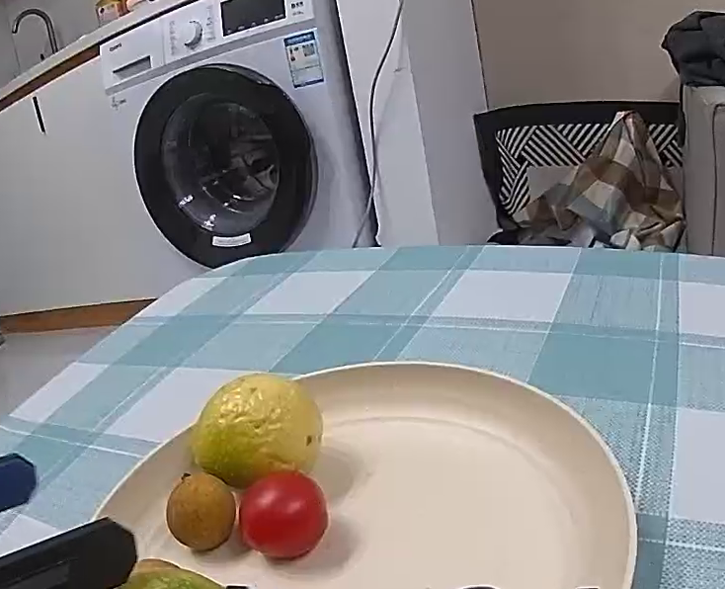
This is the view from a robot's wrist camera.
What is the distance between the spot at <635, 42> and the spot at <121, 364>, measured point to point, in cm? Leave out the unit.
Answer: 146
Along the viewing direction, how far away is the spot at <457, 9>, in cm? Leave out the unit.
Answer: 138
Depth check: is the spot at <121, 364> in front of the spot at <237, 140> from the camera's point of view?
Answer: Yes
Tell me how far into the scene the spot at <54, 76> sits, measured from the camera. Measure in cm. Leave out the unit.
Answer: 153
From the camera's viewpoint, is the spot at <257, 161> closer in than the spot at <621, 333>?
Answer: No
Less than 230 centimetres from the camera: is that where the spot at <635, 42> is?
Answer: Yes
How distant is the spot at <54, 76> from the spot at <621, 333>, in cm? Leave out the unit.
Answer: 173
